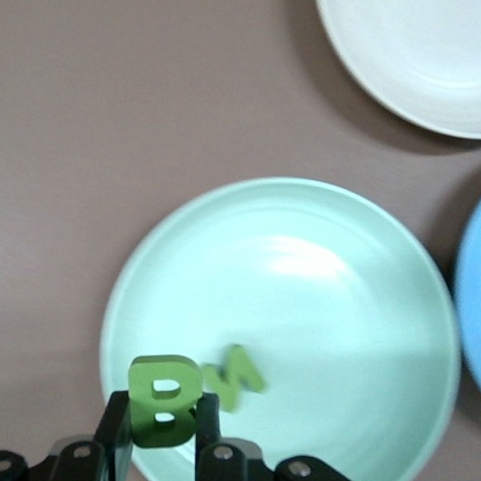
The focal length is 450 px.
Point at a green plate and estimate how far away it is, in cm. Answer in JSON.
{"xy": [288, 269], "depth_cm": 26.9}
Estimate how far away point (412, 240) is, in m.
0.250
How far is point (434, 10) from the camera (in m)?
0.275
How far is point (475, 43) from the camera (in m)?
0.276
